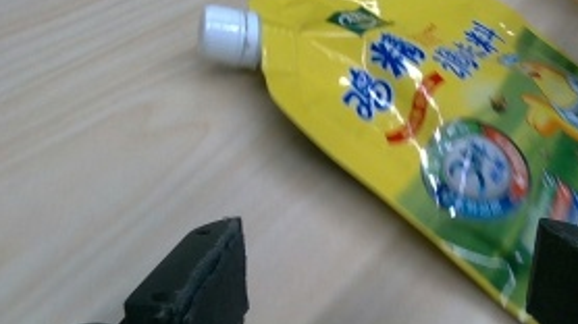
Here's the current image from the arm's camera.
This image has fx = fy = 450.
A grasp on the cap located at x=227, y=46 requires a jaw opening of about 2.2 centimetres.
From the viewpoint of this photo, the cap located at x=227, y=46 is 17.9 centimetres away.
